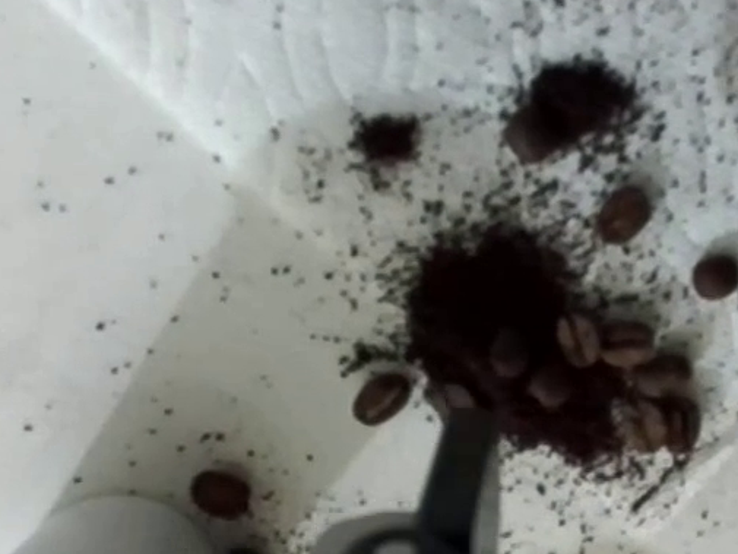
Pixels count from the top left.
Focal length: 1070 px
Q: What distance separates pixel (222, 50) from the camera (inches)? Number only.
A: 7.3
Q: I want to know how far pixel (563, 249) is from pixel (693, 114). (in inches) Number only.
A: 1.3
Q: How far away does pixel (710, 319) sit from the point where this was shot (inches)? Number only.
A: 7.3
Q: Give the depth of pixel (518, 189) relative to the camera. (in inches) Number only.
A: 7.3
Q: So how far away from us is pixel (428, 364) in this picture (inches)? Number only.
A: 7.6
